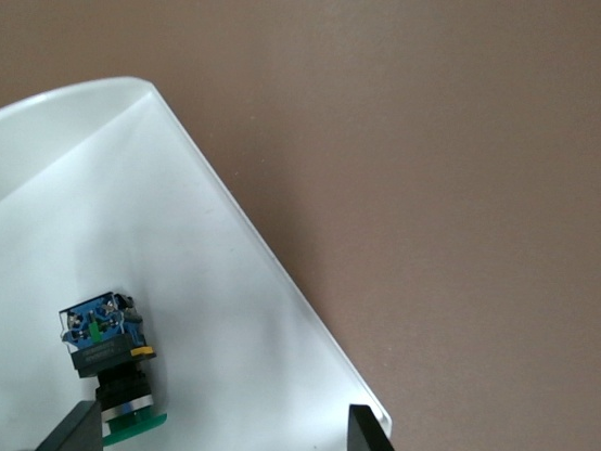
Sideways move to line up with the green-capped button at pixel (110, 363), please. Answer in centimeters. Reply in plain English.
Answer:
6.7 centimeters to the left to line up with the green-capped button at pixel (110, 363).
If we only count the gripper's forward direction, how far is the green-capped button at pixel (110, 363) from the fingertips? Answer in centimeters. Tell me briefly.
Answer:
6.1 centimeters along the approach axis.
